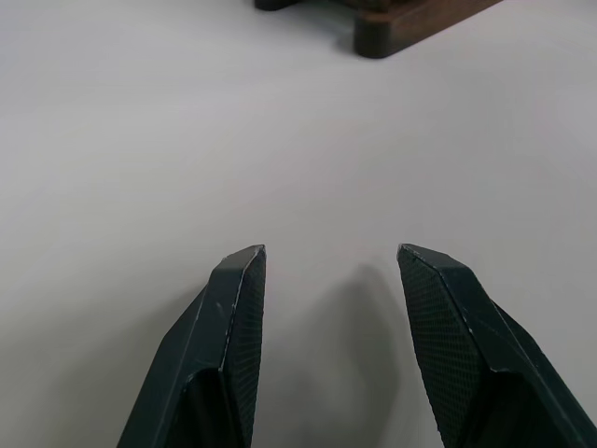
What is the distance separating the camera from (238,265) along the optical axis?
0.288 feet

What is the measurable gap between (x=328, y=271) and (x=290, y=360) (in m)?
0.03

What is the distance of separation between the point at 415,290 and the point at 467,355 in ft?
0.10

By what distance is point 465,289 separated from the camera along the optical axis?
7.1 centimetres

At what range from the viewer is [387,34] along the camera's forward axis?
7.52 inches

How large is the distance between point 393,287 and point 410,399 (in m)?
0.03

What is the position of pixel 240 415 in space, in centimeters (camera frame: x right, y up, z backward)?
(-1.0, -3.4, -6.5)

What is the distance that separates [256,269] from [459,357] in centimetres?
5.3

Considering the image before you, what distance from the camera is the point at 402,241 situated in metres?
0.12

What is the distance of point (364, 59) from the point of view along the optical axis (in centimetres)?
20.2

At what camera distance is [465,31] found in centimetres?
22.1

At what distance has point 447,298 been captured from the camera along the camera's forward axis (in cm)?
7.0

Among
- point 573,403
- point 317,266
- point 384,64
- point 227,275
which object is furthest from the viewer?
point 384,64

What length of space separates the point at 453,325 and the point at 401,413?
30 millimetres

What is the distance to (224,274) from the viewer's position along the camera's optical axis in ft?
0.26

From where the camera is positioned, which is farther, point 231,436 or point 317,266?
point 317,266

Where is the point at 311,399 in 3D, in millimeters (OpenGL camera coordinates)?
(3, -41, -87)

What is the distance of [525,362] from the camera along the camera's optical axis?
2.32 inches

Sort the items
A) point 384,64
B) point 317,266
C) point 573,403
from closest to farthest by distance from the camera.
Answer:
1. point 573,403
2. point 317,266
3. point 384,64

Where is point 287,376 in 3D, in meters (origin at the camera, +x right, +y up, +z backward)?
(-0.003, -0.037, -0.090)

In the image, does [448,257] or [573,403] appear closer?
[573,403]
